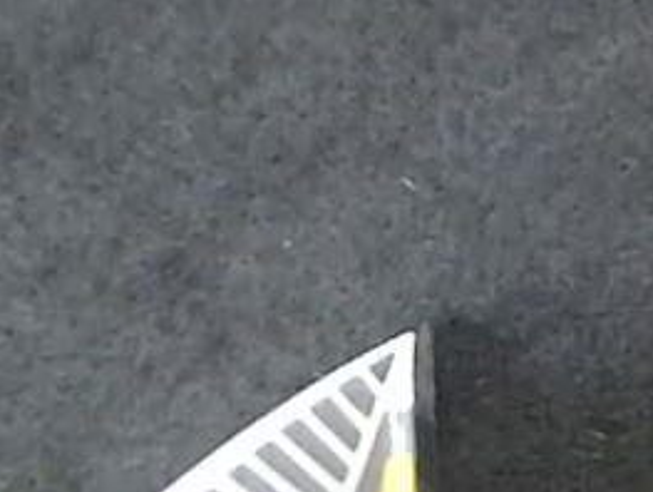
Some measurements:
Relative to the camera, the spot at (x=36, y=391) sits at a depth of 13 cm.
Looking through the camera, the spot at (x=651, y=205) is about 12 cm away.
The spot at (x=36, y=391) and the spot at (x=175, y=311) are 2 cm apart.
The camera depth at the spot at (x=98, y=249) is 13 cm.
The camera is separated from the spot at (x=289, y=209) by 12 cm.
From the viewpoint of this photo, the spot at (x=132, y=359) is 13 cm away.
The spot at (x=453, y=460) is at a depth of 12 cm.
